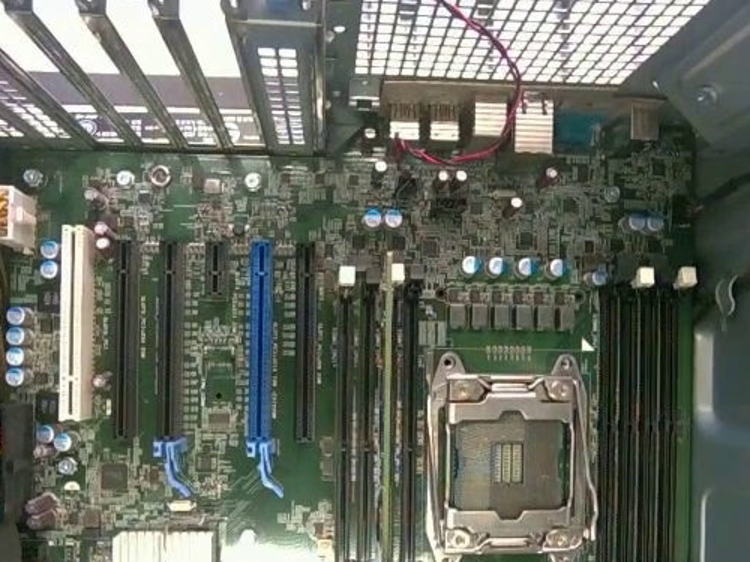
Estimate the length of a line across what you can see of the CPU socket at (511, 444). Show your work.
Physical size ≈ 8.3 cm
Opposite edges: (511, 375), (511, 552)
Size in pixels = 552 - 375 = 177 px
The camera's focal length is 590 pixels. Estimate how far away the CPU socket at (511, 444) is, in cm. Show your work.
Distance from the camera = focal length · physical size / size in pixels = 590 · 8.3 / 177 = 27.7 cm
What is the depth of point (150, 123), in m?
0.24
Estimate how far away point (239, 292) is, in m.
0.27
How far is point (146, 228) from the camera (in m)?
0.27
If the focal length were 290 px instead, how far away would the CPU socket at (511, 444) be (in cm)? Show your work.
Distance from the camera = focal length · physical size / size in pixels = 290 · 8.3 / 177 = 13.6 cm
